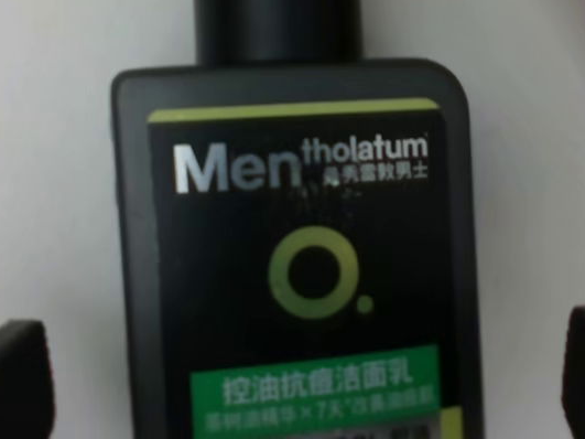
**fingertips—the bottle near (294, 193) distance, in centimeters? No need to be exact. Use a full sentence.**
Distance from the claw tips to the bottle near (294, 193) is estimated at 3 cm.

